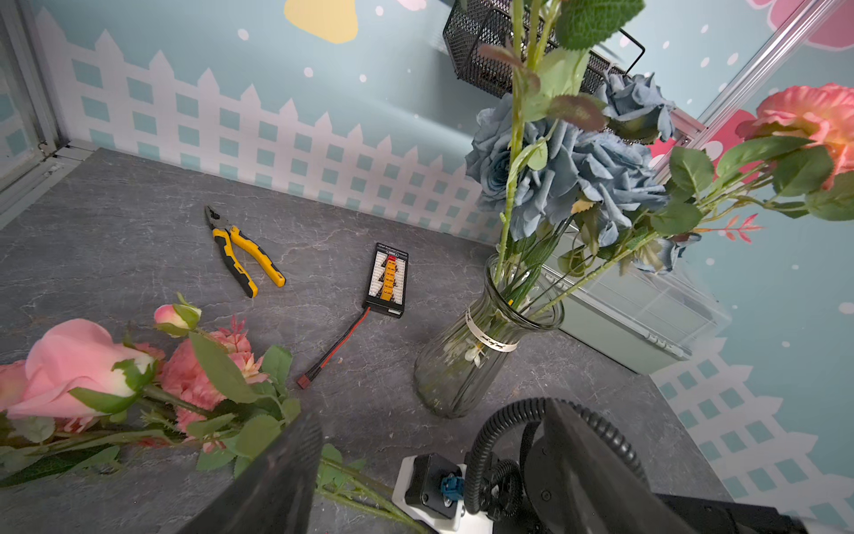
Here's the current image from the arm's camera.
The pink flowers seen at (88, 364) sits 23cm from the camera.
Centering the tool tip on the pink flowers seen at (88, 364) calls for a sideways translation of 26cm left.
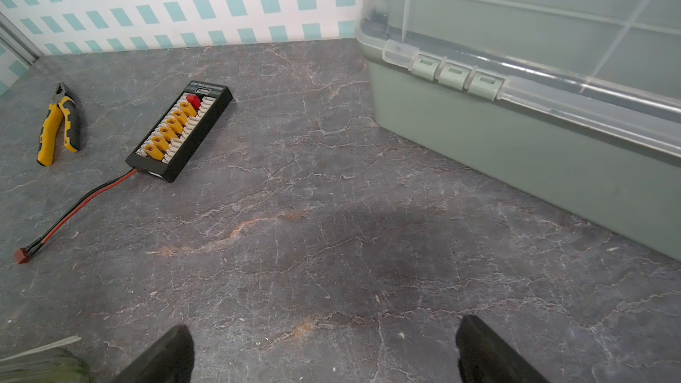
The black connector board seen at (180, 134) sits 36cm from the camera.
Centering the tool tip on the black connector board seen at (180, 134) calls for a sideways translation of 18cm left.
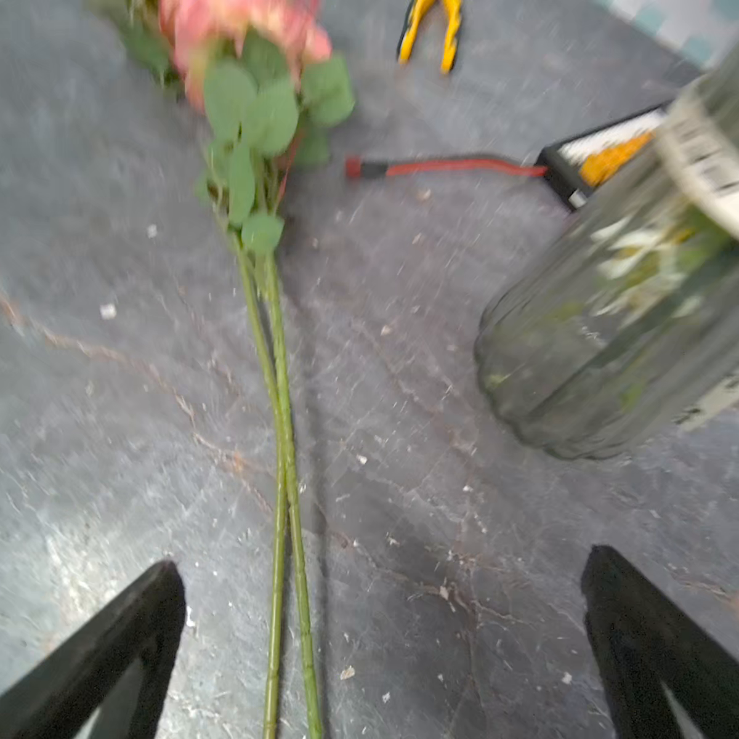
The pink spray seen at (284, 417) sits 22cm from the camera.
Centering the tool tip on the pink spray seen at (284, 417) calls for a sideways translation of 5cm left.
